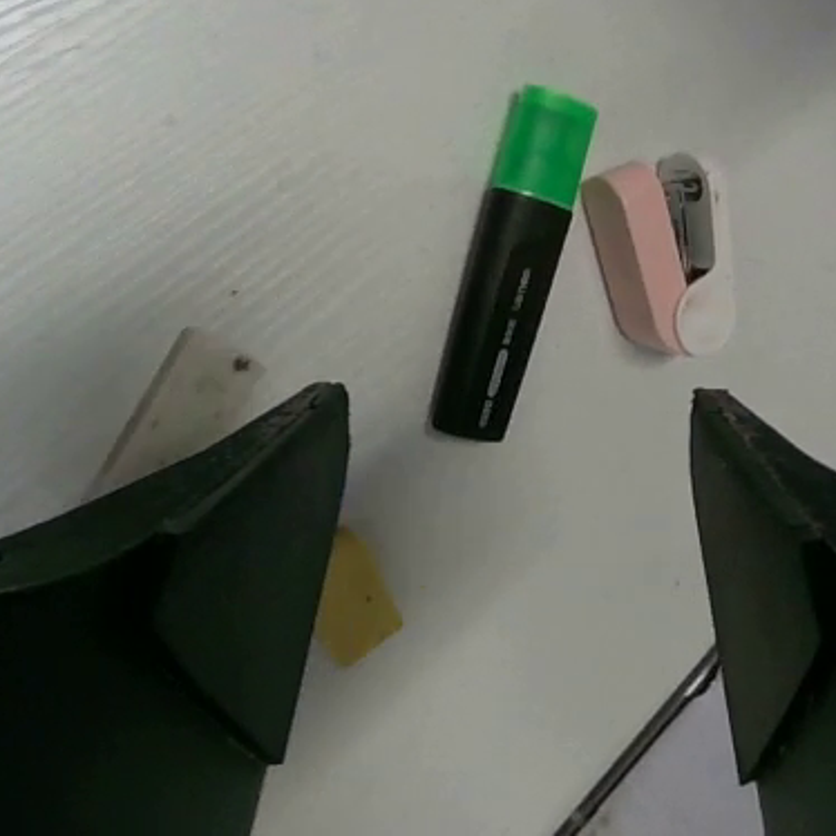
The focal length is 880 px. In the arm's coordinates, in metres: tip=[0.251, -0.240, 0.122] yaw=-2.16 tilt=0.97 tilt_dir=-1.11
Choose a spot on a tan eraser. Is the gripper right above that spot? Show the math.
Tan eraser: at (358, 595)
Spot straight below the gripper: (296, 342)
Error right in the image ≈ 0.013 m
Error up in the image ≈ -0.071 m
Image right, in the arm's axes = (cos(yaw), sin(yaw)) = (cos(-2.16), sin(-2.16)) = (-0.556, -0.831)
Image up, in the arm's axes = (-sin(yaw), cos(yaw)) = (0.831, -0.556)
Move = error right * image right + error up * image up = 0.013 * (-0.556, -0.831) + (-0.071) * (0.831, -0.556) = (-0.066, 0.029) m
New position = tip + move = (0.251, -0.240) + (-0.066, 0.029) = (0.185, -0.211) m
Length of the move = sqrt((-0.066)^2 + 0.029^2) = 0.072 m
Lined up (within 0.02 m)? 0.072 >= 0.02, so no
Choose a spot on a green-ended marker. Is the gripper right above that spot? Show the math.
Green-ended marker: at (515, 260)
Spot straight below the gripper: (296, 342)
Error right in the image ≈ 0.060 m
Error up in the image ≈ 0.022 m
Image right, in the arm's axes = (cos(yaw), sin(yaw)) = (cos(-2.16), sin(-2.16)) = (-0.556, -0.831)
Image up, in the arm's axes = (-sin(yaw), cos(yaw)) = (0.831, -0.556)
Move = error right * image right + error up * image up = 0.060 * (-0.556, -0.831) + 0.022 * (0.831, -0.556) = (-0.015, -0.062) m
New position = tip + move = (0.251, -0.240) + (-0.015, -0.062) = (0.236, -0.302) m
Length of the move = sqrt((-0.015)^2 + (-0.062)^2) = 0.064 m
Lined up (within 0.02 m)? 0.064 >= 0.02, so no
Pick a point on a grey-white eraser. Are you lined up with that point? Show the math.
Grey-white eraser: at (173, 401)
Spot straight below the gripper: (296, 342)
Error right in the image ≈ -0.034 m
Error up in the image ≈ -0.011 m
Image right, in the arm's axes = (cos(yaw), sin(yaw)) = (cos(-2.16), sin(-2.16)) = (-0.556, -0.831)
Image up, in the arm's axes = (-sin(yaw), cos(yaw)) = (0.831, -0.556)
Move = error right * image right + error up * image up = -0.034 * (-0.556, -0.831) + (-0.011) * (0.831, -0.556) = (0.010, 0.034) m
New position = tip + move = (0.251, -0.240) + (0.010, 0.034) = (0.261, -0.206) m
Length of the move = sqrt(0.010^2 + 0.034^2) = 0.035 m
Lined up (within 0.02 m)? 0.035 >= 0.02, so no
